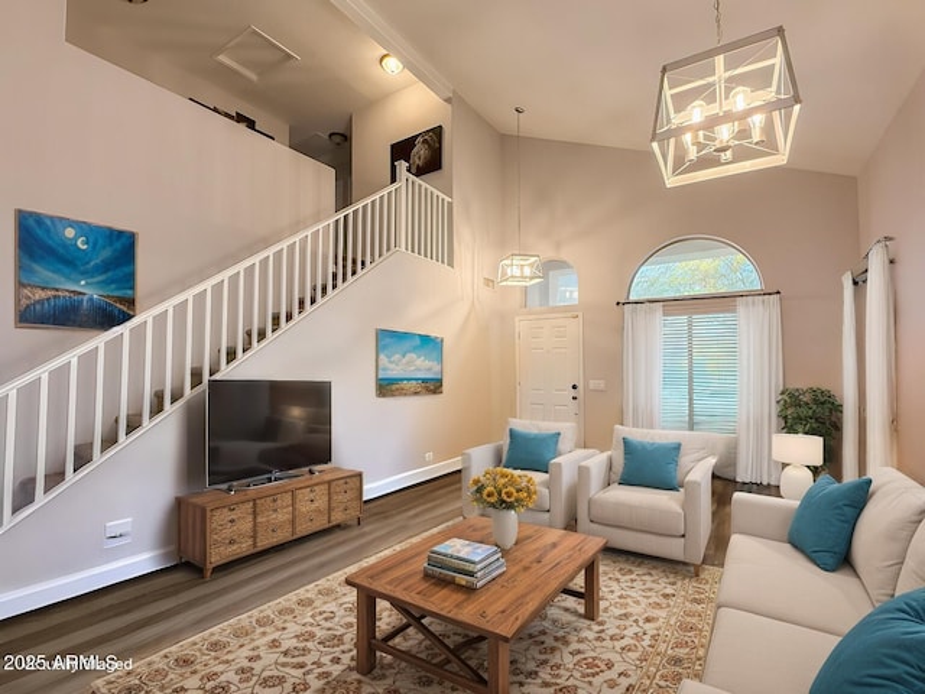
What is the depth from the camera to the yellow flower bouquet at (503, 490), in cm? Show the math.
Opposite edges: (468, 486), (537, 492)
Actual size parallel to the image plane ≈ 37.1 cm
Size in pixels = √((537 − 468)² + (492 − 486)²) = 69 px
Focal length ≈ 480 px
Distance from the camera = focal length × actual size / size in pixels = 480 × 37.1 / 69 = 258.1 cm
